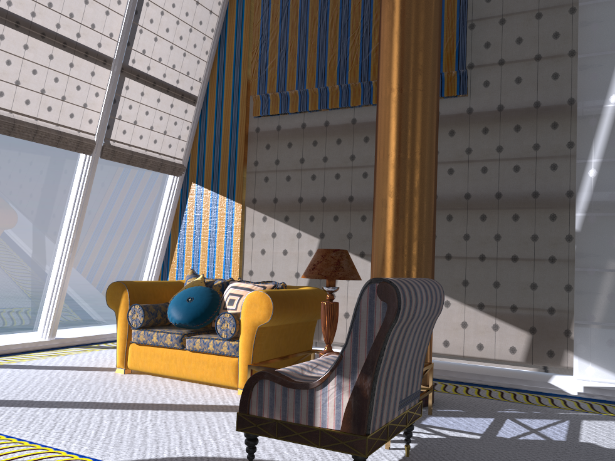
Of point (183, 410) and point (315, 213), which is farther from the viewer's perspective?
point (315, 213)

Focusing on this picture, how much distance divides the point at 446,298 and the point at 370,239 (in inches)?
41.7

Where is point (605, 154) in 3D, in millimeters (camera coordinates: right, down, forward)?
(2725, -696, 5029)

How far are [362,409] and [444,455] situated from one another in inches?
39.6

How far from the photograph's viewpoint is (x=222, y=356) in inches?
175

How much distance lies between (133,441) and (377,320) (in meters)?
1.68

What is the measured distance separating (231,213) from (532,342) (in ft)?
12.6

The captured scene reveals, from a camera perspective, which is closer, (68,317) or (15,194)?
(15,194)

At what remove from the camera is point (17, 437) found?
312cm

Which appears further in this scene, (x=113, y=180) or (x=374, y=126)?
(x=113, y=180)

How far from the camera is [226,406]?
3.93m

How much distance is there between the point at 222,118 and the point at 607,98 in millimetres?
4460

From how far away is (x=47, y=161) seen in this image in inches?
1094

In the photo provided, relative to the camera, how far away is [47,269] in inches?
1099

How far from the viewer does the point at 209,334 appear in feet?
15.4

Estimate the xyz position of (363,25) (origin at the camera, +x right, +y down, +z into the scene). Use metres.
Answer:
(0.64, -2.31, 6.29)

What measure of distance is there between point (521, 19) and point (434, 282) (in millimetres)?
3936

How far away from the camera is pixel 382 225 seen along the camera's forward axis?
4258mm

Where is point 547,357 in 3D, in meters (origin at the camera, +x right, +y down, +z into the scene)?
(2.30, 1.22, 5.27)

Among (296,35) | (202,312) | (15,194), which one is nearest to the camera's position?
(202,312)

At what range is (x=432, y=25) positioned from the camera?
4314 mm

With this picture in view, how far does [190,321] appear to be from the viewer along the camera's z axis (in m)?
4.67

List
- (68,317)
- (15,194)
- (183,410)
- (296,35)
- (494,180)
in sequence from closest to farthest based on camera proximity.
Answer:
(183,410) → (494,180) → (296,35) → (15,194) → (68,317)
